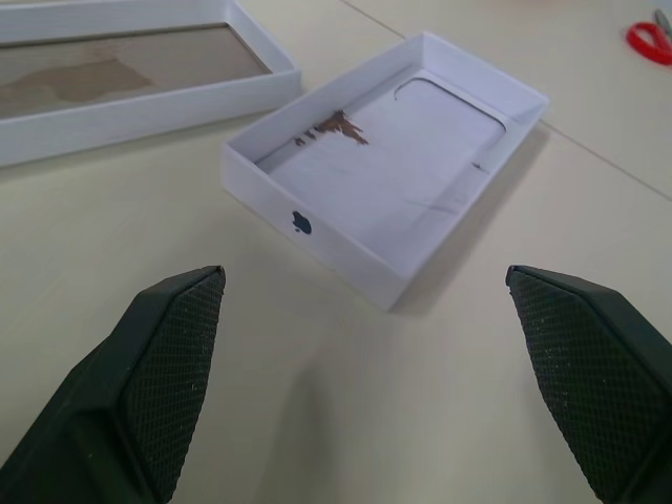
Determine whether point (496, 138) is positioned farther from the camera than point (172, 331).
Answer:
yes
From point (331, 462), how far is point (401, 365) (cm)? Round it. Tell me briefly.
Answer:
Roughly 4 cm.
What distance separates point (105, 91) from the camera (cm)? Round it. Tell me briefly.
Answer:
Somewhere near 22 cm.
Camera-to-point (377, 411) range (cm)? Round it. Tell me briefly.
Answer:
About 14 cm.
